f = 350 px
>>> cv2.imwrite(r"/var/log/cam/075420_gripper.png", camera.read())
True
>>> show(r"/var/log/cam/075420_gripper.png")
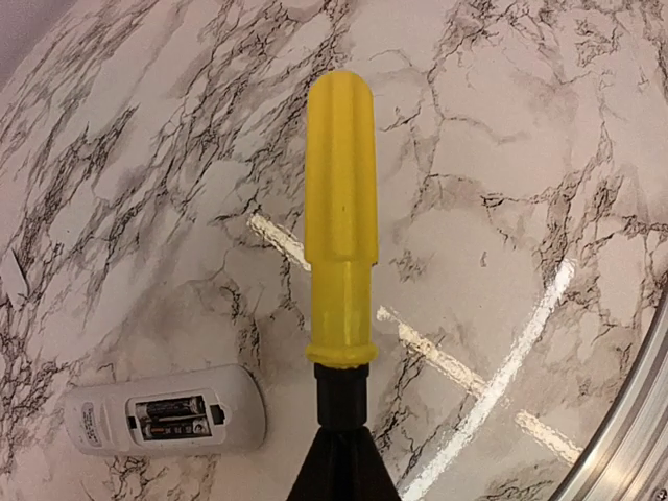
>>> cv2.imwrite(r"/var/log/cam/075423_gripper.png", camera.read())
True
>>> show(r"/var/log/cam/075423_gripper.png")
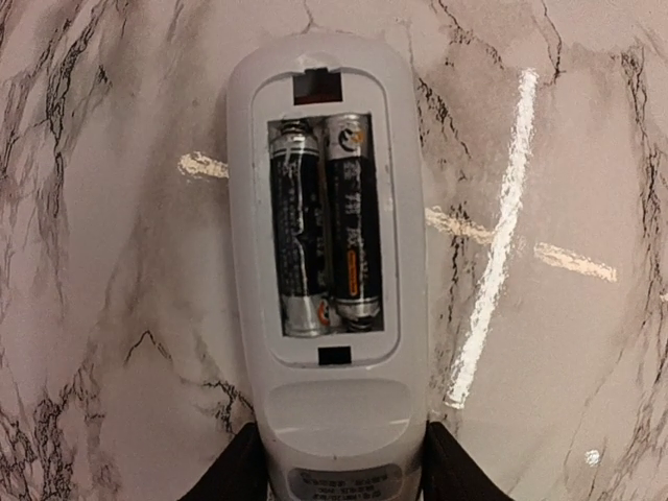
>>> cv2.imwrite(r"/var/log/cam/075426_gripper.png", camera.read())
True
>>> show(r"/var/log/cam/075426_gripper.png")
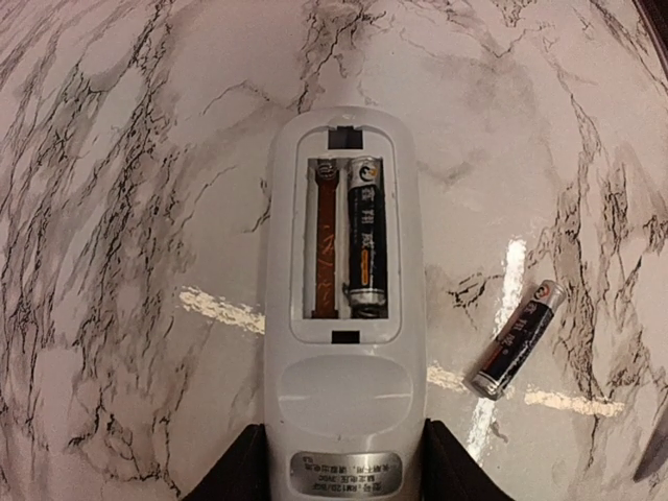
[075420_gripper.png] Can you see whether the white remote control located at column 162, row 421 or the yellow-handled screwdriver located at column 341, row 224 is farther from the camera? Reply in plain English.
Of the white remote control located at column 162, row 421 and the yellow-handled screwdriver located at column 341, row 224, the more distant from the viewpoint is the white remote control.

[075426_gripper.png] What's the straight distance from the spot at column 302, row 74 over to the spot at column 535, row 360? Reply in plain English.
A string stretched from the spot at column 302, row 74 to the spot at column 535, row 360 would measure 14 cm.

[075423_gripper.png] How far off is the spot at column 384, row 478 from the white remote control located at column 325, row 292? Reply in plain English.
The estimated distance from the spot at column 384, row 478 to the white remote control located at column 325, row 292 is 5 cm.

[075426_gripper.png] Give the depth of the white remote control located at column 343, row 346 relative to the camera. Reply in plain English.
Relative to the camera, the white remote control located at column 343, row 346 sits at a depth of 8 cm.

